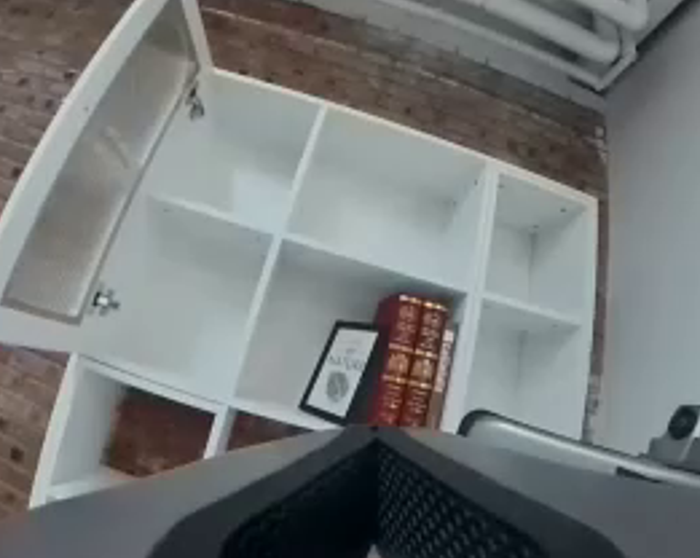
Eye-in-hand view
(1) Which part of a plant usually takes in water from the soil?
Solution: The roots
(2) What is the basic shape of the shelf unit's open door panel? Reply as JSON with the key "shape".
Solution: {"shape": "rectangle"}
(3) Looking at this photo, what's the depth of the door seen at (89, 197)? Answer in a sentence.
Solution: The door seen at (89, 197) is at a depth of 55.0 centimeters.
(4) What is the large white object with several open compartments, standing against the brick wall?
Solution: It is a shelf unit.
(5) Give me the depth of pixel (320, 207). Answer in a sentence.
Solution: The z-distance from the camera to pixel (320, 207) is 102.4 centimeters.
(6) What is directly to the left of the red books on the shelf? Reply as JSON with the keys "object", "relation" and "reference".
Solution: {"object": "black-framed picture", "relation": "next to", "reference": "red books"}
